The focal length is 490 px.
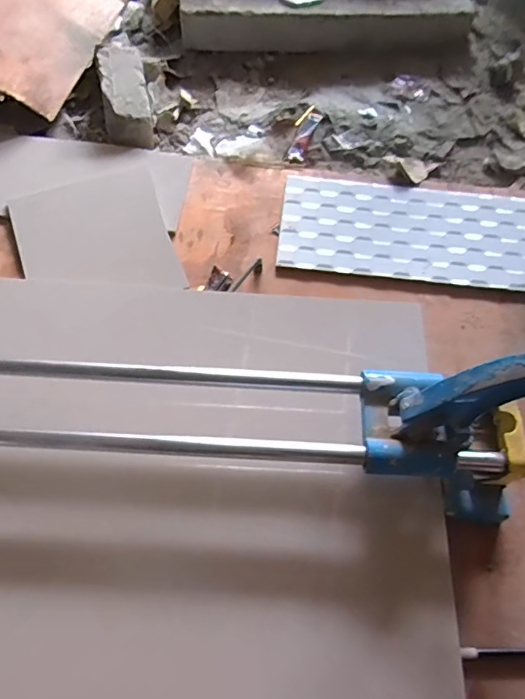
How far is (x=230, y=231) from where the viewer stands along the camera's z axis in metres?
0.757

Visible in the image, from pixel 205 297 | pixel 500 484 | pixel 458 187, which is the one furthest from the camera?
pixel 458 187

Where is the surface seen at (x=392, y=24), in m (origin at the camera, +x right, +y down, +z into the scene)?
(0.254, -0.631, 0.964)

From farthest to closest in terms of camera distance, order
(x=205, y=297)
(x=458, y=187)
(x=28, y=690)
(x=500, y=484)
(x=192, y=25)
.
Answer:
(x=192, y=25) > (x=458, y=187) > (x=205, y=297) > (x=500, y=484) > (x=28, y=690)

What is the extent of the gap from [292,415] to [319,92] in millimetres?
655

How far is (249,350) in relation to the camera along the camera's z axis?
0.692 m

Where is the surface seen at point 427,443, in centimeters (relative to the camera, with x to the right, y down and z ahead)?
(16.8, 9.6, 49.2)

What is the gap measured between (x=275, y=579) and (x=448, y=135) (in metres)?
0.809

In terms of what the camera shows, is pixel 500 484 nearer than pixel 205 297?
Yes

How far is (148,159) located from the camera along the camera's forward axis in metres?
0.803

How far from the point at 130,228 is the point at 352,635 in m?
0.602

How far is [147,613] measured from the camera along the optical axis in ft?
1.578

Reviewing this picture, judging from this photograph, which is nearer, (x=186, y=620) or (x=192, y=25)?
(x=186, y=620)

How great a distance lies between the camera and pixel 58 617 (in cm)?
47.1

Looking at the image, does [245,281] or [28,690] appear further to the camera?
[245,281]

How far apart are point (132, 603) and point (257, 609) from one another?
0.409 feet

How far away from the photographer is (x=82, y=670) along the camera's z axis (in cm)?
45.0

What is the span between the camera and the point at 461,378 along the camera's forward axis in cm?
43.7

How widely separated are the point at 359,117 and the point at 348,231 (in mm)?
292

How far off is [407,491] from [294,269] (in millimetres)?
349

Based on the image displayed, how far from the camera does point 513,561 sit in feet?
1.730

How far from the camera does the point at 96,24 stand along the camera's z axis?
3.134 feet

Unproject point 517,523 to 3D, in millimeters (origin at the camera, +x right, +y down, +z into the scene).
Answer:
(289, 197, 543)
